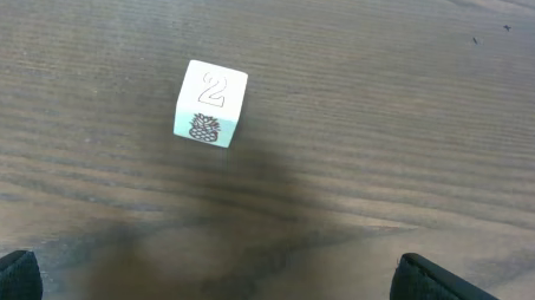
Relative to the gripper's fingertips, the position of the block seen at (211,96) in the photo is higher.
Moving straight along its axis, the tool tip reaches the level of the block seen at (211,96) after 4in.
